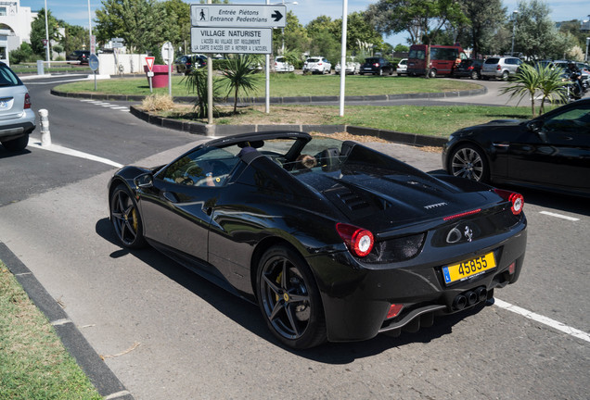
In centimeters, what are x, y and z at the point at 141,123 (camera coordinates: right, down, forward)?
(-453, -226, 1705)

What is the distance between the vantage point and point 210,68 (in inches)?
609

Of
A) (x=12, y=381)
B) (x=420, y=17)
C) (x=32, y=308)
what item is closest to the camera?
(x=12, y=381)

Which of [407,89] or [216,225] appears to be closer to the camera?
[216,225]

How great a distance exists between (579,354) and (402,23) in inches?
1630

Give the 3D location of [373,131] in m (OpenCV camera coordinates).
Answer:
(1.88, -1.65, 13.81)

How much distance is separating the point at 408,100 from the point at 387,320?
22.5 metres

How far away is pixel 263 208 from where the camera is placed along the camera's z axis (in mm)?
3990

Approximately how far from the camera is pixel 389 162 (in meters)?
4.70

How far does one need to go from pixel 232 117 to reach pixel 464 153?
31.0ft

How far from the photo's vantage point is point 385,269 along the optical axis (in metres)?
3.37

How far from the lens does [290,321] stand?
3846 mm

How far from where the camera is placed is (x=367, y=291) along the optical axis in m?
3.36

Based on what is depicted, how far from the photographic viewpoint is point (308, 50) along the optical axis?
226 ft

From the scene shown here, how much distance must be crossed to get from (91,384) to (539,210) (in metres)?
6.09

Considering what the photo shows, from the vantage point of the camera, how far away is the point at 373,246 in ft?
11.2

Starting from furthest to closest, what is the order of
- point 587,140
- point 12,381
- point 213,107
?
point 213,107 > point 587,140 > point 12,381

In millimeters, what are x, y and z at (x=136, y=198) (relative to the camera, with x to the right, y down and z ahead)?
(-1526, -13, 5570)

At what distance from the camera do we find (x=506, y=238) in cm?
391

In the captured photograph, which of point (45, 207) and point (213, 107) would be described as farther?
point (213, 107)

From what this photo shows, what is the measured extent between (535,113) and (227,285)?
572 inches

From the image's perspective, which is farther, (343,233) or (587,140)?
(587,140)

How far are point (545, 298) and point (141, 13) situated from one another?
64.1 meters
